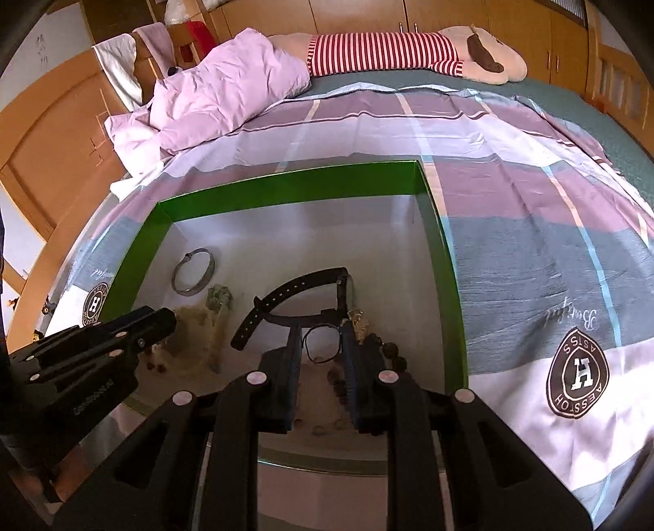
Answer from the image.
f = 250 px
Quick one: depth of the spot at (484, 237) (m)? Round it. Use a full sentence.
Measured from the camera, the spot at (484, 237) is 0.20 m away.
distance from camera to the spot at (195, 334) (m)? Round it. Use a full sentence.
Looking through the camera, the spot at (195, 334) is about 0.19 m away.
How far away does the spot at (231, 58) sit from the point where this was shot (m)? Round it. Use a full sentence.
The distance between the lens and the spot at (231, 58) is 0.46 m.
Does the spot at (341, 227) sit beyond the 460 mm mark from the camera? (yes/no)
no
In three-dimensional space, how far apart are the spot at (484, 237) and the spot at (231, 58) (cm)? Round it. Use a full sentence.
Measured in 3D, the distance from the spot at (484, 237) to the spot at (231, 58) is 70 cm.
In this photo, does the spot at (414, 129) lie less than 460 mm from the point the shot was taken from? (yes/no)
yes
